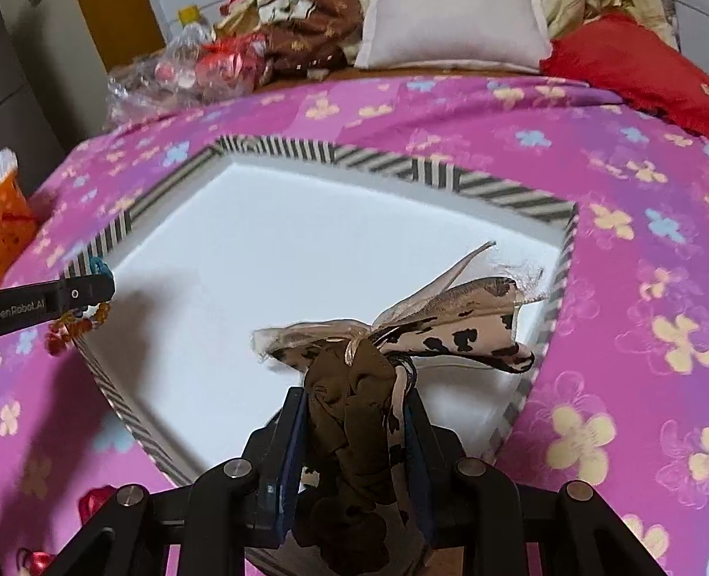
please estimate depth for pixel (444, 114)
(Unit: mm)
329

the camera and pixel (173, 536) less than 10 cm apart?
Yes

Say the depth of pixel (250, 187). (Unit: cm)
31.1

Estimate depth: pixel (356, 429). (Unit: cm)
10.1

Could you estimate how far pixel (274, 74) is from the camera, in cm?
70.9

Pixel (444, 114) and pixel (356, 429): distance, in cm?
32.8

